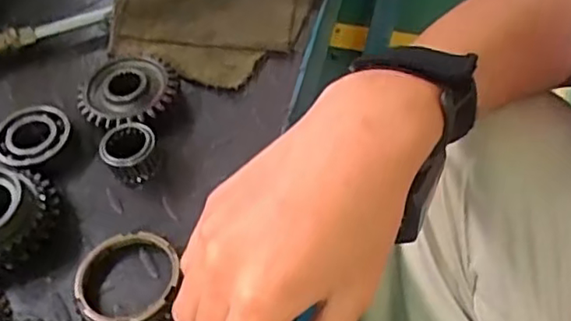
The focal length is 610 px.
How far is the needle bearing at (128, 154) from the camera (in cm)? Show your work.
Opposite edges: (129, 122), (129, 186)
Physical size ~ 4.3 cm
Apparent size = 186 - 122 = 64 px
Distance = focal length * physical size / apparent size = 610 * 4.3 / 64 = 41.0 cm
